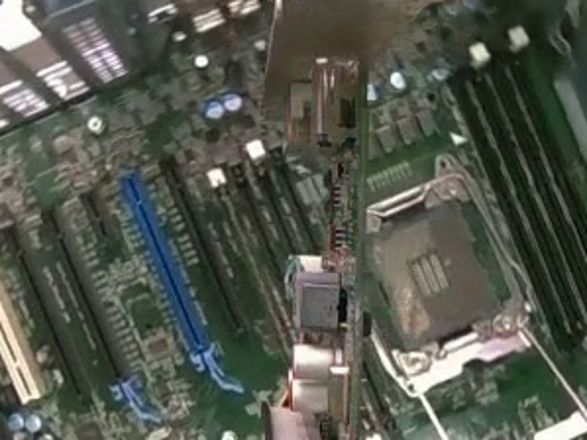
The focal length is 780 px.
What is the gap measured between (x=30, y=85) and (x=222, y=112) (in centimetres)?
9.2

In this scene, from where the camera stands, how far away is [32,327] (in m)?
0.367

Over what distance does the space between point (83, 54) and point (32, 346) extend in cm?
14.3

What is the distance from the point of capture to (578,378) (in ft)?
1.239

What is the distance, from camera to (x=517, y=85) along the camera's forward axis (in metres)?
0.383

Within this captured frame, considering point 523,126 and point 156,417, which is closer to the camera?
point 156,417

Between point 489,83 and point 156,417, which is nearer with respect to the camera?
point 156,417

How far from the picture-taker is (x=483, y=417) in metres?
0.374

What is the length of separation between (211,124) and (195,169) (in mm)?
23

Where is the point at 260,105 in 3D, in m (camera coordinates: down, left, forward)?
(-0.055, 0.016, 0.380)

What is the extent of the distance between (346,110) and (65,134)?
0.264 m

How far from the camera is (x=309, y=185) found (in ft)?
1.235

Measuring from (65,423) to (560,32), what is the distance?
0.968 feet

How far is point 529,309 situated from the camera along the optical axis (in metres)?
0.374

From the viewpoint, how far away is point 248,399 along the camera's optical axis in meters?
0.369

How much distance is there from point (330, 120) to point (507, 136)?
0.852 feet

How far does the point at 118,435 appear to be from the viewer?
36.4 cm

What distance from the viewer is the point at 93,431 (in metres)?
0.363

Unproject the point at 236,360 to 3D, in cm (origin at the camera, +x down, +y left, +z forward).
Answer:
(6.8, 2.8, 37.0)

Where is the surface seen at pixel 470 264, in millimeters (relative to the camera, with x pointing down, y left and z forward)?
(22, -85, 377)
